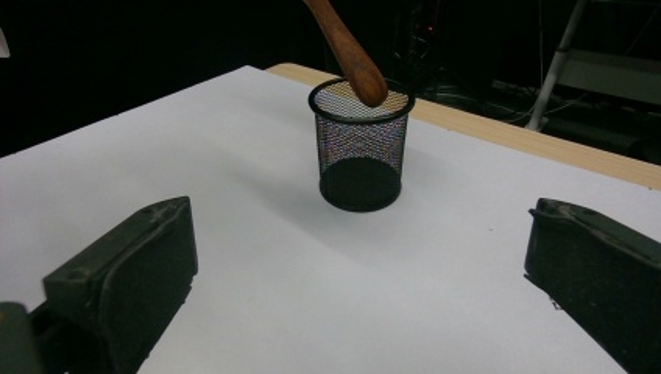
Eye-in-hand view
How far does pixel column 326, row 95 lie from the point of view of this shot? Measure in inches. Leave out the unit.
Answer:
12.1
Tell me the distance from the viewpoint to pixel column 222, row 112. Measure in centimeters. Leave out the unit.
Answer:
48.6
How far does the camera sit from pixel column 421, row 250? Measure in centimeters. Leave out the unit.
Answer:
27.9
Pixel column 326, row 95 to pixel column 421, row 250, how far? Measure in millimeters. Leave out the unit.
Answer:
158
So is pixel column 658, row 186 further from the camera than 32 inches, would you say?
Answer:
nope
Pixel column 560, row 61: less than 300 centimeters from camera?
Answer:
yep
